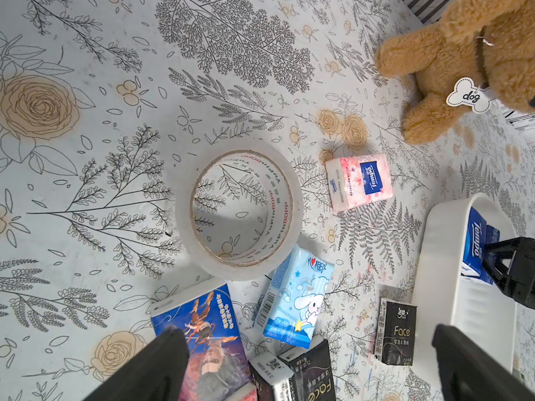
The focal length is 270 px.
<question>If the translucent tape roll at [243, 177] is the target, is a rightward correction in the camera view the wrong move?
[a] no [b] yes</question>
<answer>[b]</answer>
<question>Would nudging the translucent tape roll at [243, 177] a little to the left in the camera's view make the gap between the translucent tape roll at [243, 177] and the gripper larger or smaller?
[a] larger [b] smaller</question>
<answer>[a]</answer>
